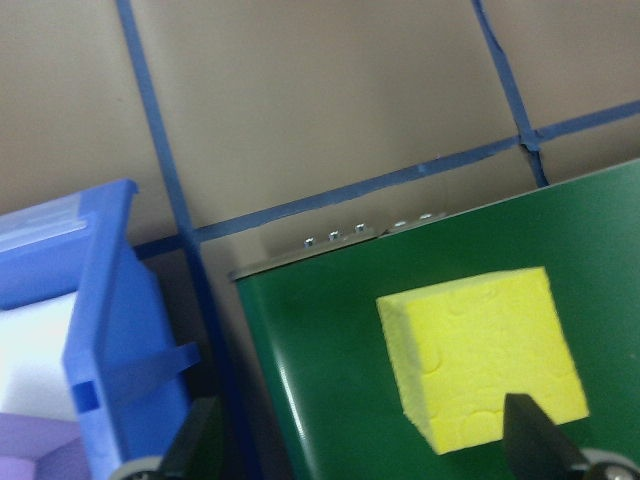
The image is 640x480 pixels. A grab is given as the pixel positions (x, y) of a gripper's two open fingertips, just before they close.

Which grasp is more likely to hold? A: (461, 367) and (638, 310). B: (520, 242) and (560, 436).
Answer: B

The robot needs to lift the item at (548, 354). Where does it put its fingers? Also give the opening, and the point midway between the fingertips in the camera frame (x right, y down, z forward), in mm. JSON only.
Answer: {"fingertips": [[376, 373], [565, 331]], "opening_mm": 90, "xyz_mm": [68, 51, 213]}

